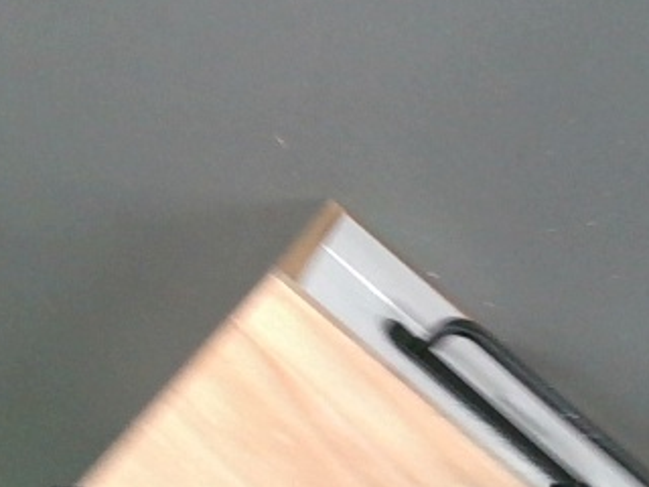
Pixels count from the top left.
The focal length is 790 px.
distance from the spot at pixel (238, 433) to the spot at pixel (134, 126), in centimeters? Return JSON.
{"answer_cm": 28.0}
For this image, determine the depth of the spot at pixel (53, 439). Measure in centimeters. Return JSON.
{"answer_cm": 65.7}
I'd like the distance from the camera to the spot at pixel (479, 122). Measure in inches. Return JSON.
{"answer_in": 21.6}
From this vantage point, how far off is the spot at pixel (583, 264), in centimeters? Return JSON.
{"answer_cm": 56.1}
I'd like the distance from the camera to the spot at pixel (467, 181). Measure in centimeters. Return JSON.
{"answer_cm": 55.9}
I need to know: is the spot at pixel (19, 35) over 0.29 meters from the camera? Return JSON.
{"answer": true}
